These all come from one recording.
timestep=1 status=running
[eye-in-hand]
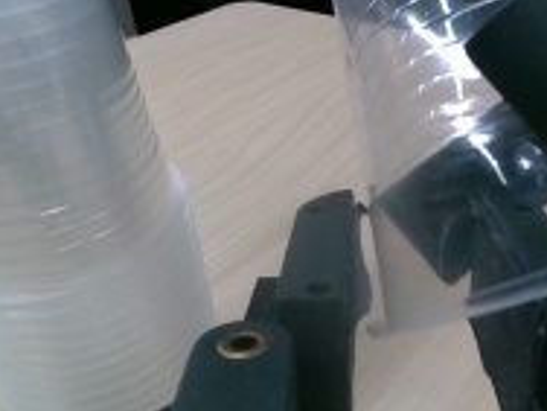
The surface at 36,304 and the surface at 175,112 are 308 mm apart.
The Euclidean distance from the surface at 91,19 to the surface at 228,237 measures 187 mm.
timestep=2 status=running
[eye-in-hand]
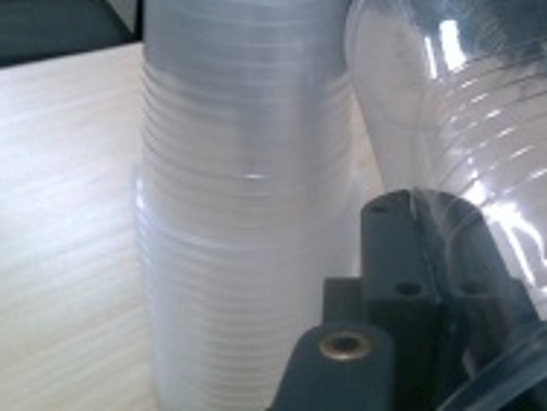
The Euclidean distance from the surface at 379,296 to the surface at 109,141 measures 354 mm.
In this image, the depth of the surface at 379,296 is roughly 78 mm.
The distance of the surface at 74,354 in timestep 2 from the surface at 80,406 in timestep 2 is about 27 mm.
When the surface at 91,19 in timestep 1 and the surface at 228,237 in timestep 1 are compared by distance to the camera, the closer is the surface at 91,19 in timestep 1.
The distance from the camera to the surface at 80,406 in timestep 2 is 242 mm.
